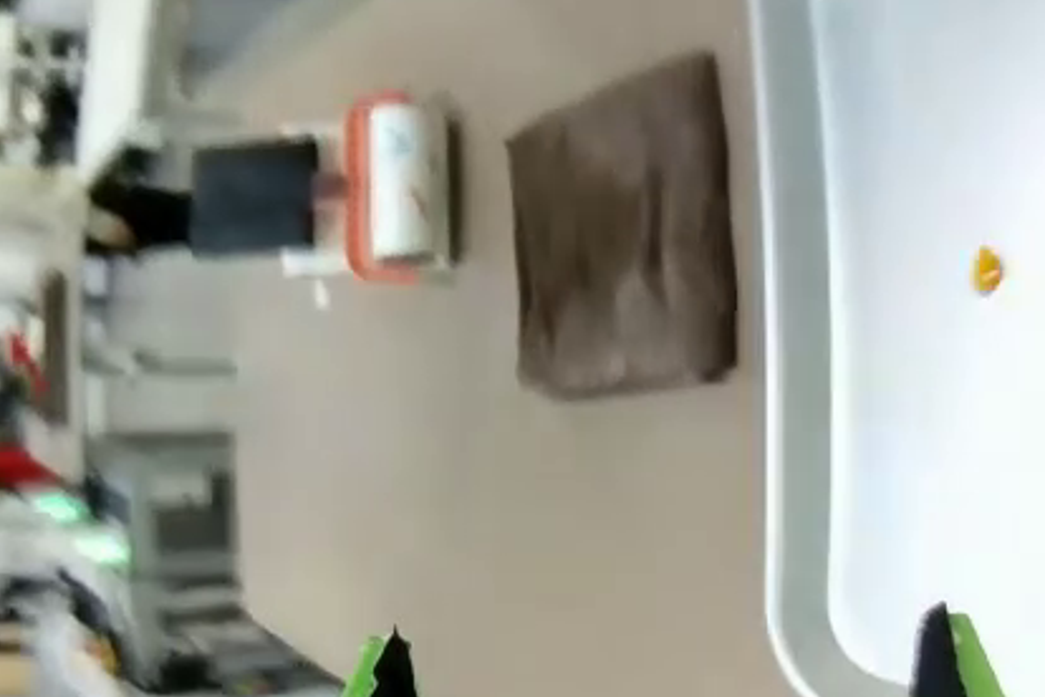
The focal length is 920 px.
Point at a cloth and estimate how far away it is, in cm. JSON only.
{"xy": [622, 175], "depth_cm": 46.4}
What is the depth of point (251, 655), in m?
2.153
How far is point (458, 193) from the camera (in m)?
0.610
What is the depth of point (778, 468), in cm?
35.9
